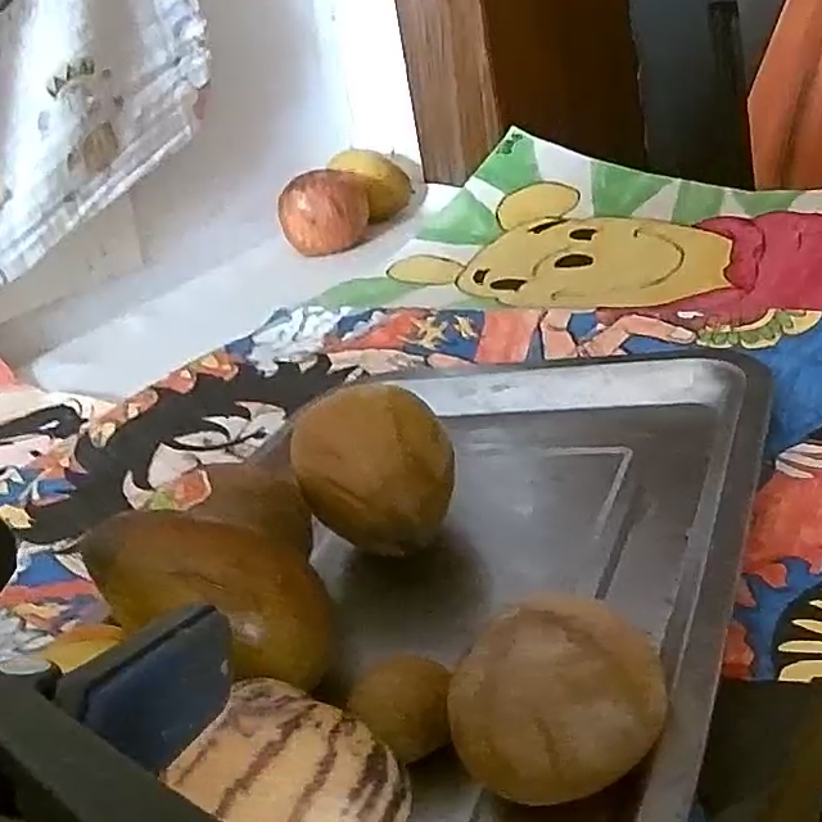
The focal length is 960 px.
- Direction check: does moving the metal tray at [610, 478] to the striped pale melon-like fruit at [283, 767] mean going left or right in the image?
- Left
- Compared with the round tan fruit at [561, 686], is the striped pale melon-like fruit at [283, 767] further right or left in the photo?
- Left
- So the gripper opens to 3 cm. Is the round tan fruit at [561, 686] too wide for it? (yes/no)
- Yes
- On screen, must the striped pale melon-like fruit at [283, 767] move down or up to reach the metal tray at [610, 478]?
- Up
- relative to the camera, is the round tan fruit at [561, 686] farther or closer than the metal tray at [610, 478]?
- Closer
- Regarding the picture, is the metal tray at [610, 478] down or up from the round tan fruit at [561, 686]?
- Up
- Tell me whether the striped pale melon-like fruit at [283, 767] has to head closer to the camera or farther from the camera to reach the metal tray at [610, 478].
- Farther
